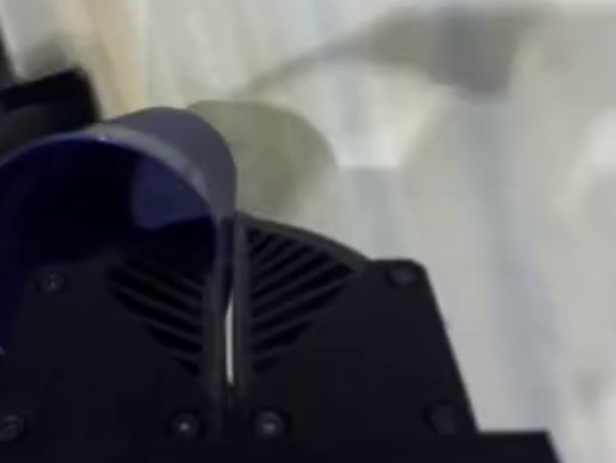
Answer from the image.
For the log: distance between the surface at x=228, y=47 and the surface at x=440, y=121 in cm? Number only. 9.5
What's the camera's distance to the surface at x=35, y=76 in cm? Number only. 33.1
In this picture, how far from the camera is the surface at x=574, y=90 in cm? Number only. 28.1
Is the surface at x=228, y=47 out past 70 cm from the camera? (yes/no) No.
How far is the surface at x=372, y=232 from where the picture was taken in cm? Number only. 31.9
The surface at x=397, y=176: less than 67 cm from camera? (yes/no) Yes.
